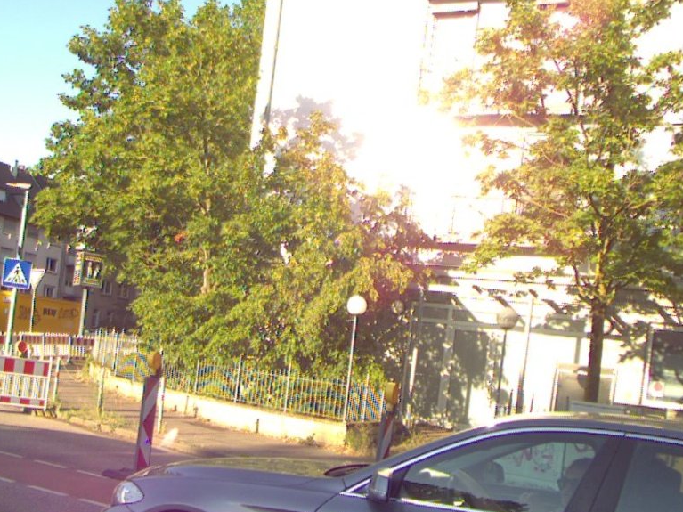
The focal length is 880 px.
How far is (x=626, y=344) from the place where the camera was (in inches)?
749

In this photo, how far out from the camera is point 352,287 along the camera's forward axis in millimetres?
16492

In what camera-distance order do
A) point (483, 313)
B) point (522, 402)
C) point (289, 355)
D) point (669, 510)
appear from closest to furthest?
point (669, 510), point (522, 402), point (289, 355), point (483, 313)

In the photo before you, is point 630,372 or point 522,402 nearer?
point 522,402

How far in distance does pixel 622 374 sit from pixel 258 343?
758cm

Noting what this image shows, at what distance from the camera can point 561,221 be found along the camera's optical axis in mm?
16223

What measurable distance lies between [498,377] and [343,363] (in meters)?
4.15

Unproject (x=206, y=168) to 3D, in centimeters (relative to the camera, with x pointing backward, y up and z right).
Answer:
(-1998, 188, -310)

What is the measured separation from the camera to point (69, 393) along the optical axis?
800 inches

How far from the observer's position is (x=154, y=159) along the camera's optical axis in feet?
73.7

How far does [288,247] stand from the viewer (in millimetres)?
18718

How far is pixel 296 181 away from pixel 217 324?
377cm

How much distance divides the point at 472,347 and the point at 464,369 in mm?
522

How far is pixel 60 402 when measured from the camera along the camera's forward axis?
17916mm

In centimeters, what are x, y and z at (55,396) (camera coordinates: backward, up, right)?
(-1782, -283, -603)

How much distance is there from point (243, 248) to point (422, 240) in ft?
13.0

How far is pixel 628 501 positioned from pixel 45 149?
23720 millimetres

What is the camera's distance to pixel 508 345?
1991cm

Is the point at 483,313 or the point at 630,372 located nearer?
the point at 630,372

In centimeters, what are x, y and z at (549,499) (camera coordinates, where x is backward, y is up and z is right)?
(-438, -116, 102)

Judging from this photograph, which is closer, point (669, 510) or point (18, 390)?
point (669, 510)

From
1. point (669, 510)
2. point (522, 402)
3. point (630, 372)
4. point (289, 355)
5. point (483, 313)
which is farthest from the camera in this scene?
point (483, 313)

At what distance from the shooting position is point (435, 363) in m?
20.5
